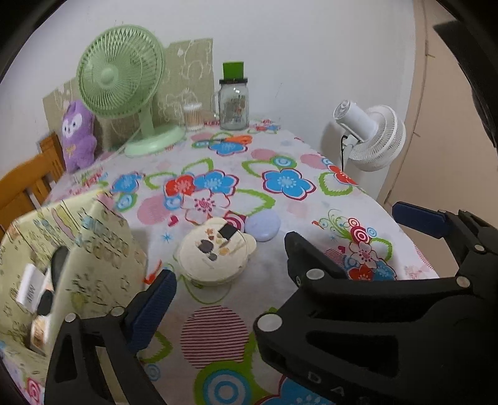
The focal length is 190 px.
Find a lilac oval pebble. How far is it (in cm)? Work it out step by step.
Location: (263, 226)
Endpoints: (249, 234), (279, 217)
Apparent size = √((279 - 249)² + (234 - 217)²) = 34 px
Real size ≈ 4.0 cm
Depth = focal length · real size / apparent size = 190 · 4.0 / 34 = 22.4 cm
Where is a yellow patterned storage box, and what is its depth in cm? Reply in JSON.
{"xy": [103, 249], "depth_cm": 10.3}
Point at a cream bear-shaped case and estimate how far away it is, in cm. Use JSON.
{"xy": [215, 255], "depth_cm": 18.4}
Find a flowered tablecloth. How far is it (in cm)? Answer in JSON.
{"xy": [280, 184], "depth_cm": 28.4}
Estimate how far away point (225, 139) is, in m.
0.419
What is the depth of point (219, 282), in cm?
16.8
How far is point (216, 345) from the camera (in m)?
0.129
